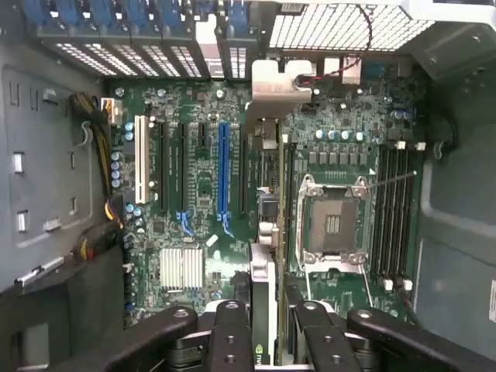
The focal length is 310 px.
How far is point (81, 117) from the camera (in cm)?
26.8
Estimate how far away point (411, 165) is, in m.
0.313
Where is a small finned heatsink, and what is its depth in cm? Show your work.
Position in the image: (182, 268)
Endpoints: (160, 268), (203, 268)
Apparent span = 203 - 160 = 43 px
True span ≈ 4.6 cm
Depth = focal length * true span / apparent span = 310 * 4.6 / 43 = 33.2 cm
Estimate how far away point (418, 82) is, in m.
0.308
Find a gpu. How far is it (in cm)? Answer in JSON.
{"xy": [263, 297], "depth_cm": 13.2}
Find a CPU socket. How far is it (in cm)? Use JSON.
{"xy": [332, 225], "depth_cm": 32.1}
